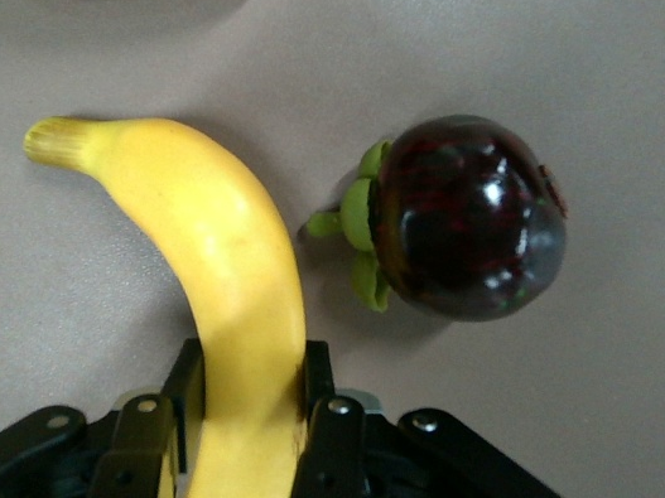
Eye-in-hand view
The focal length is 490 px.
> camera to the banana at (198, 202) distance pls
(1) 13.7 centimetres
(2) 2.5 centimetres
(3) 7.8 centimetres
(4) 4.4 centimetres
1
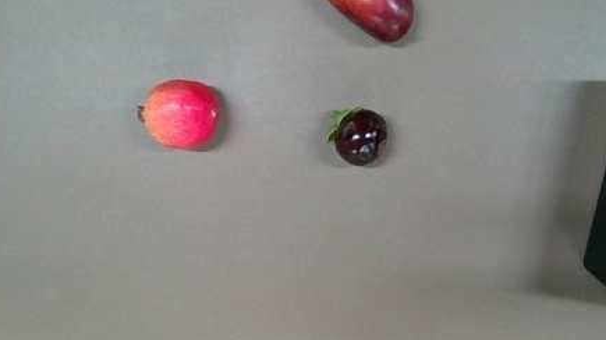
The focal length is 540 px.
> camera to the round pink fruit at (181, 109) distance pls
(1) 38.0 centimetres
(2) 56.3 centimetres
2
